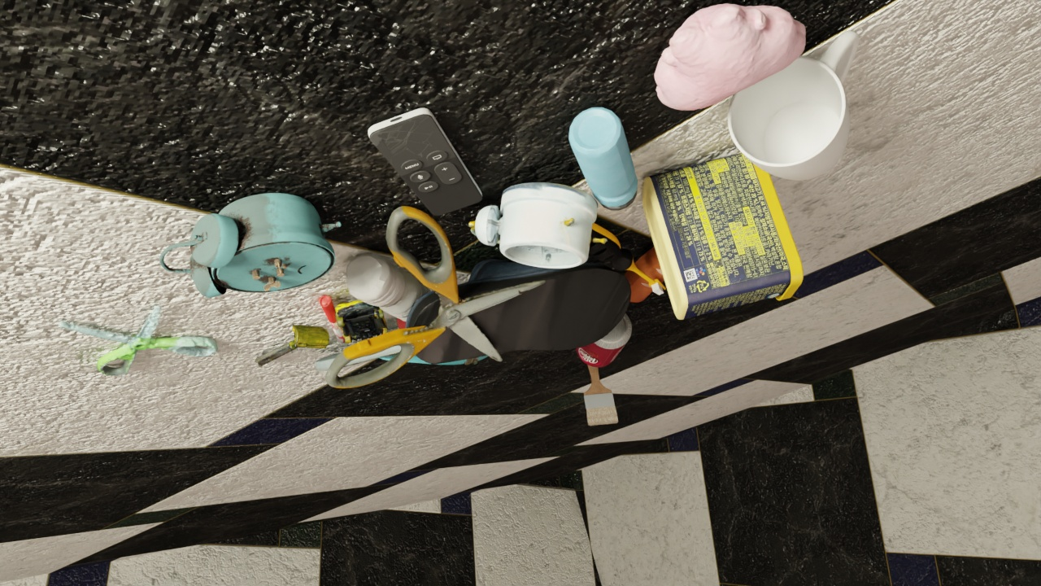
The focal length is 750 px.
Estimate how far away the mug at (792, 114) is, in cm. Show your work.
Edge pixels: (855, 33), (741, 153)
Real span parallel to the image plane ≈ 12.6 cm
Apparent span = √((855 − 741)² + (153 − 33)²) = 166 px
Distance = focal length × real span / apparent span = 750 × 12.6 / 166 = 56.9 cm
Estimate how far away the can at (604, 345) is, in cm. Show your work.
Edge pixels: (582, 361), (632, 326)
Real span parallel to the image plane ≈ 8.8 cm
Apparent span = √((632 − 582)² + (361 − 326)²) = 61 px
Distance = focal length × real span / apparent span = 750 × 8.8 / 61 = 108.2 cm
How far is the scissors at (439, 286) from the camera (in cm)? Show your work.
Edge pixels: (430, 215), (333, 388)
Real span parallel to the image plane ≈ 18.0 cm
Apparent span = √((430 − 333)² + (388 − 215)²) = 198 px
Distance = focal length × real span / apparent span = 750 × 18.0 / 198 = 68.2 cm
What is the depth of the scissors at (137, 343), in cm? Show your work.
Edge pixels: (60, 324), (217, 349)
Real span parallel to the image plane ≈ 15.4 cm
Apparent span = √((217 − 60)² + (349 − 324)²) = 159 px
Distance = focal length × real span / apparent span = 750 × 15.4 / 159 = 72.6 cm
